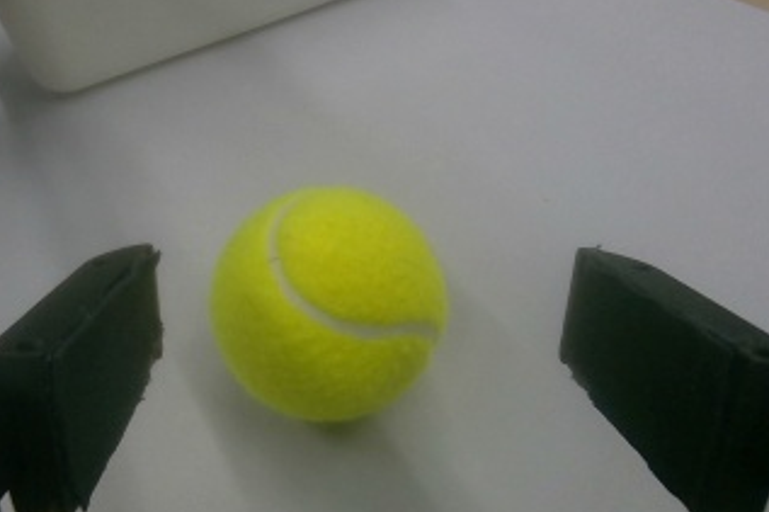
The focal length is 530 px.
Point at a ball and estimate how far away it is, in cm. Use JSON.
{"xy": [328, 302], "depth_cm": 12.3}
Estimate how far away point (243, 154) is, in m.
0.252
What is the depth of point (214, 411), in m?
0.173
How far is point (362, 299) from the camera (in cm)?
12.4
